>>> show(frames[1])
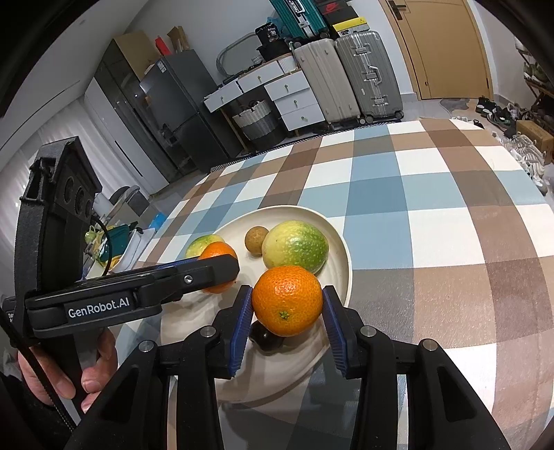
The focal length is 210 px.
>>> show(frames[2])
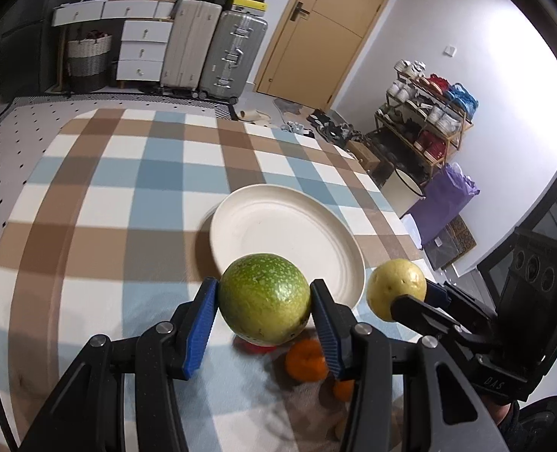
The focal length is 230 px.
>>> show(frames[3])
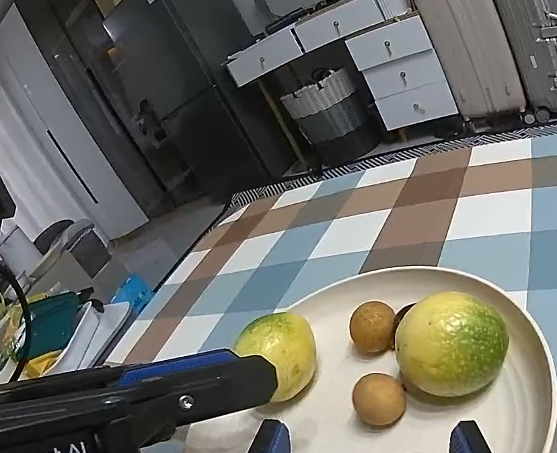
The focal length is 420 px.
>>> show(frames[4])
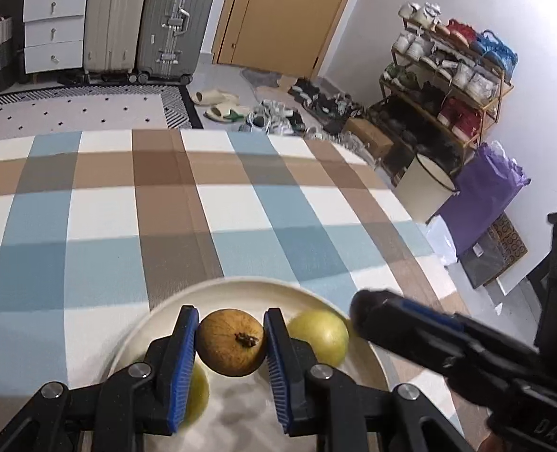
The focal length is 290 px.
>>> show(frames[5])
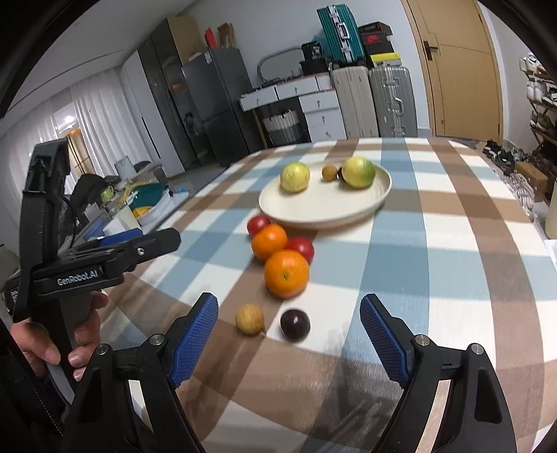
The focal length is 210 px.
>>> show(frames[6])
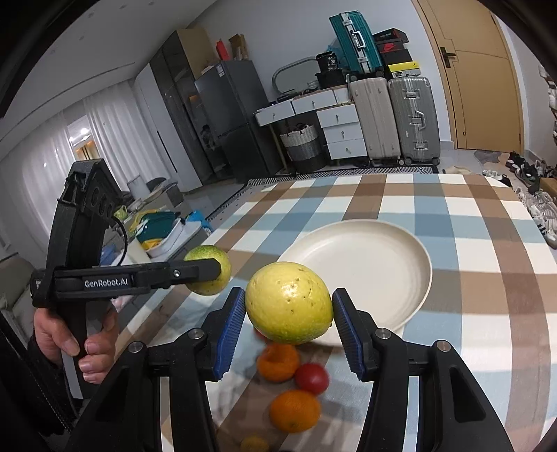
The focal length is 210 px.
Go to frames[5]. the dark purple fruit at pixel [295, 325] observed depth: 0.15m.
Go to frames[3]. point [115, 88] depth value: 2.58m.
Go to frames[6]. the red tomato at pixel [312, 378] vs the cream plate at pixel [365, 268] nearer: The red tomato.
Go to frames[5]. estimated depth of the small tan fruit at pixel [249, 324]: 0.16m.
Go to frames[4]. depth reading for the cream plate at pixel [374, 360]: 0.20m.
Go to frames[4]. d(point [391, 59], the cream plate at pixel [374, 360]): 2.11m.
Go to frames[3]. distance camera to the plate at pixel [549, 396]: 0.12m.
